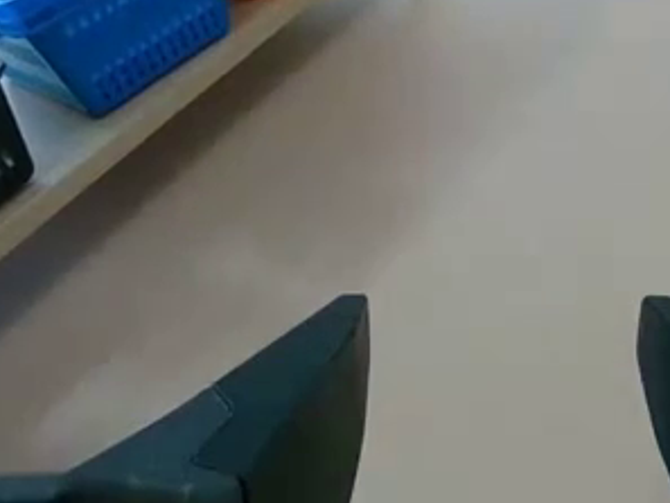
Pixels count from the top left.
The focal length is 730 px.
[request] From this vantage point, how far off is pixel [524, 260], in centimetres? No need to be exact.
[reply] 32 cm.
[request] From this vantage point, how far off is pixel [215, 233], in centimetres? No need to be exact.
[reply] 39 cm.
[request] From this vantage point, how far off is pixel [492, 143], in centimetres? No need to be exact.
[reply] 39 cm.
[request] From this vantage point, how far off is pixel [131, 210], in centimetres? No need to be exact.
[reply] 43 cm.
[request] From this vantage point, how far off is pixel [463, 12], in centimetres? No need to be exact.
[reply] 51 cm.
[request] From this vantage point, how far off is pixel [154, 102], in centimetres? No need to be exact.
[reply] 41 cm.
